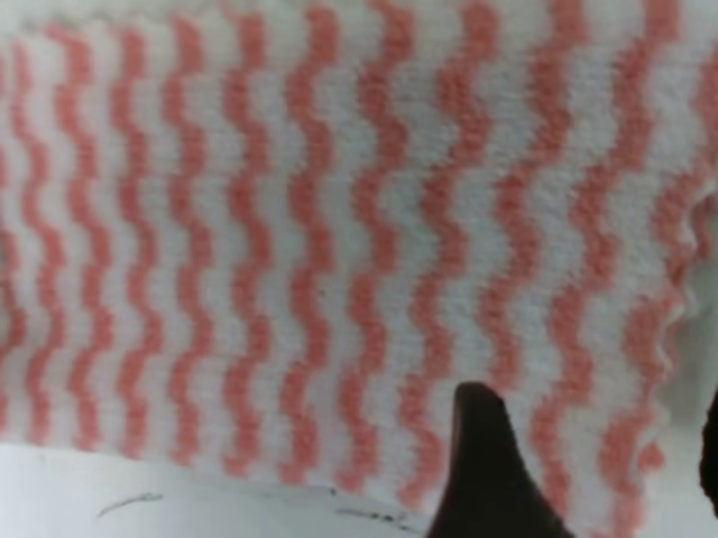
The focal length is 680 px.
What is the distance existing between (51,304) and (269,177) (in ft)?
0.24

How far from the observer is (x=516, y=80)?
0.437ft

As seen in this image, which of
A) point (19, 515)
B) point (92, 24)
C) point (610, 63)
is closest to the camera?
point (610, 63)

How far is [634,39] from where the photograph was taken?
0.12 m

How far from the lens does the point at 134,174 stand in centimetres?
16.6

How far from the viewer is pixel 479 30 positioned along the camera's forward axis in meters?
0.13

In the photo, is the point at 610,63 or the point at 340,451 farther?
the point at 340,451

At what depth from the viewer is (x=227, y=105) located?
6.05 inches

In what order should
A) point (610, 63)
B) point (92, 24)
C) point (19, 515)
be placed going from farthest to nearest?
point (19, 515)
point (92, 24)
point (610, 63)

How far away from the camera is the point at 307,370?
16.1 centimetres

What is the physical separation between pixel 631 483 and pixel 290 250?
0.290 feet

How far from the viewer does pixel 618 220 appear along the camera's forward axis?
0.435 feet

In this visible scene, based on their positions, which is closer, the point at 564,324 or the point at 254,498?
the point at 564,324

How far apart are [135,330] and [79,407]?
0.100 ft

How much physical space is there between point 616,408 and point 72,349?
0.14 meters

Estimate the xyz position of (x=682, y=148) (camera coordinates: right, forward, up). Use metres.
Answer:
(0.062, 0.126, 0.026)

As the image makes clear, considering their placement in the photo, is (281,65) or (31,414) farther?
(31,414)

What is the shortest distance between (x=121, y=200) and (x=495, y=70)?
9.3 cm

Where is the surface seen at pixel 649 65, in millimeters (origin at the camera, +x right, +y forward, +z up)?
(55, 125, 41)

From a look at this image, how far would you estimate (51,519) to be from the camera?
208 millimetres

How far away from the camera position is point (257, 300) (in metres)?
0.16

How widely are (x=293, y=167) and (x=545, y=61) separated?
56 millimetres

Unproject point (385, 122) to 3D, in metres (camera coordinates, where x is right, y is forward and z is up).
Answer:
(0.008, 0.143, 0.035)
